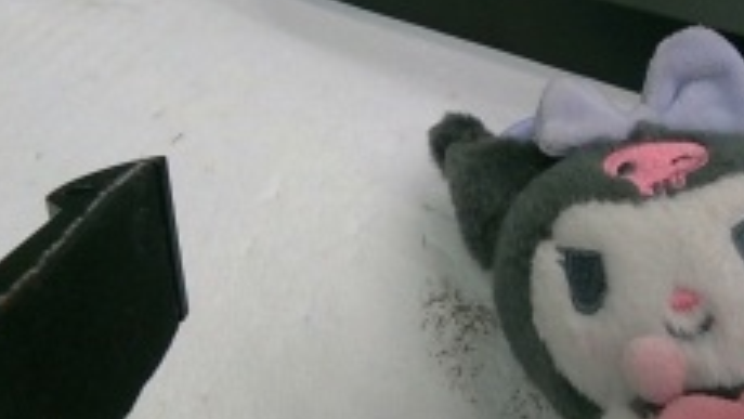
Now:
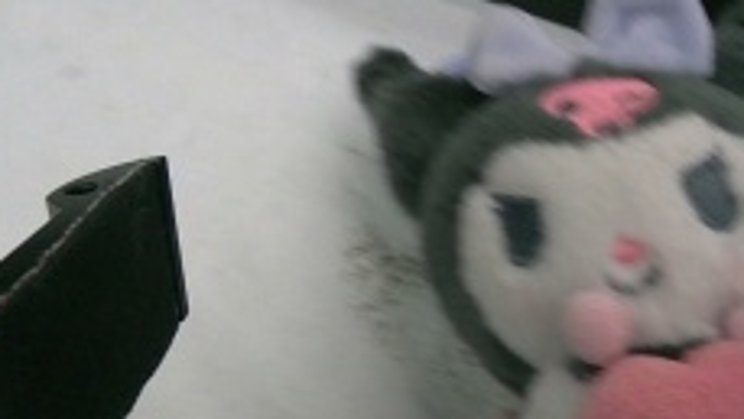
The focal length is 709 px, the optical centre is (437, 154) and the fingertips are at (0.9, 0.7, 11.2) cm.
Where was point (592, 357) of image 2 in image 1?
[652, 396]
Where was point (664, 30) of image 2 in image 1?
[716, 95]
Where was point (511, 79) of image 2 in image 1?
[574, 142]
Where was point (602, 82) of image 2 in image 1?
[657, 144]
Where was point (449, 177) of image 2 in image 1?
[519, 232]
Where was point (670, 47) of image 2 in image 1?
[722, 110]
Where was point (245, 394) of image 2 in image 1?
out of view
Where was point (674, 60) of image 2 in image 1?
[725, 122]
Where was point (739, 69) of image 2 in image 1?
out of view
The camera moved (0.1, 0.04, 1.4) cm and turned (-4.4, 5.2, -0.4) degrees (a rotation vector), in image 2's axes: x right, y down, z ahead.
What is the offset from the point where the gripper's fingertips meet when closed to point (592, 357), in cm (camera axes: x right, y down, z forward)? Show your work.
Same point in image 1: (652, 396)
Lens distortion: small
With the camera's turn undone = (652, 396) rotated by (4.4, -5.2, 0.4) degrees = (578, 333)
Parallax in y = 333 - 357 = -24 px
Pixels from centre = 333 - 154 = 179 px
Depth = (focal length × move down - pixels from centre × move ahead) / parallax = (709 × 0.04 - 179 × 1.4) / (-24) = (28.36 - 250.6) / (-24) = -222.24 / (-24) = 9.3 cm
Right of the camera = (x - centre x) × depth / focal length = (592 - 437) × 9.3 / 709 = 2.0 cm
Down from the camera = (y - centre y) × depth / focal length = (357 - 154) × 9.3 / 709 = 2.7 cm
From the fingertips = (right, down, depth) - fingertips = (2.0, 2.7, 9.3) - (0.9, 0.7, 11.2) = (1.1, 2.0, -1.9) cm
Would closing now pinch that exact spot? maybe
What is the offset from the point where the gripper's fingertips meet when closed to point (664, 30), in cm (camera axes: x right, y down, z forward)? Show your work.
Same point in image 1: (716, 95)
Lens distortion: small
With the camera's turn undone = (716, 95) rotated by (4.4, -5.2, 0.4) degrees = (647, 44)
Parallax in x = 647 - 664 = -17 px
Pixels from centre = 647 - 437 = 210 px
Depth = (focal length × move right - pixels from centre × move ahead) / parallax = (709 × 0.1 - 210 × 1.4) / (-17) = (70.9 - 294) / (-17) = -223.1 / (-17) = 13.1 cm
Right of the camera = (x - centre x) × depth / focal length = (664 - 437) × 13.1 / 709 = 4.2 cm
Down from the camera = (y - centre y) × depth / focal length = (30 - 154) × 13.1 / 709 = -2.3 cm
From the fingertips = (right, down, depth) - fingertips = (4.2, -2.3, 13.1) - (0.9, 0.7, 11.2) = (3.3, -3.0, 1.9) cm
Would closing now pinch that exact spot? no
